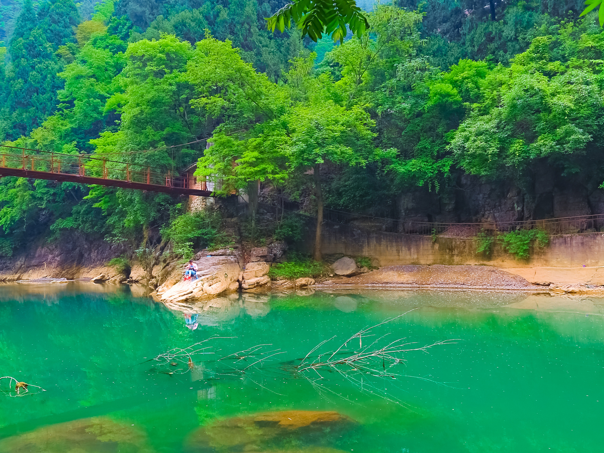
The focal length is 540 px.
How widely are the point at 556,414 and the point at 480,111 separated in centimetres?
1526

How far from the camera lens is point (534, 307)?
13.8m

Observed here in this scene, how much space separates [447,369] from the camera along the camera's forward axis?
8018mm

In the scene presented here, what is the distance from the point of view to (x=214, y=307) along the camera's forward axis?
15.5m

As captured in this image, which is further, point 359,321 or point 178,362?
point 359,321

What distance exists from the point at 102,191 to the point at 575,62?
65.9 ft

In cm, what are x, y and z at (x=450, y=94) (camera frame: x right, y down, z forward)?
(551, -491, 2016)

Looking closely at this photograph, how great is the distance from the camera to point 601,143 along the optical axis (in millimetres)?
17623

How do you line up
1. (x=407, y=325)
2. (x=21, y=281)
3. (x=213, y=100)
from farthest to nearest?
1. (x=21, y=281)
2. (x=213, y=100)
3. (x=407, y=325)

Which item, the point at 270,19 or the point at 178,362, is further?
the point at 178,362

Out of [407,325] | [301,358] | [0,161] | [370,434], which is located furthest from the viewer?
[0,161]

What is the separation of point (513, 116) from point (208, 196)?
11449 mm

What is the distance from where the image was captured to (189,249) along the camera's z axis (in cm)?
1993

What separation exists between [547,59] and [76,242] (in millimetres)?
23396

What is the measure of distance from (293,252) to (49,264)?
14.5 meters

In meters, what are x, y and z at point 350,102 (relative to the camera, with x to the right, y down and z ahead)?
(1.95, -4.97, 21.61)

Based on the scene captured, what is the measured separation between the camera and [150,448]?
17.7 feet

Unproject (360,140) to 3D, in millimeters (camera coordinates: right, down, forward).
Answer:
(2140, -3160, 19912)

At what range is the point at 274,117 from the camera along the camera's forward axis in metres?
21.4

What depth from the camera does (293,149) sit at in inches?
727

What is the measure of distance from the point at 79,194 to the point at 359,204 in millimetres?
15597

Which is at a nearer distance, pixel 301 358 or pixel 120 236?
pixel 301 358

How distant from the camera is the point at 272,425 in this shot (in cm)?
589
